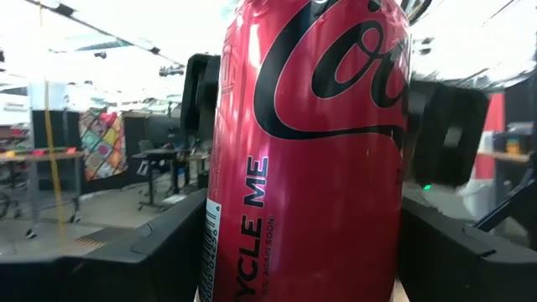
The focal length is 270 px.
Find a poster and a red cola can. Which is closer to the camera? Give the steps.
Poster: pixel (101, 125), depth ≈ 499.2 cm
Red cola can: pixel (304, 198), depth ≈ 7.0 cm
Depths: 7.0 < 499.2
Closer to the camera: red cola can
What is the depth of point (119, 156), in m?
5.224
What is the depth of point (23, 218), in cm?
341.2
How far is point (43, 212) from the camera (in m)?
3.500
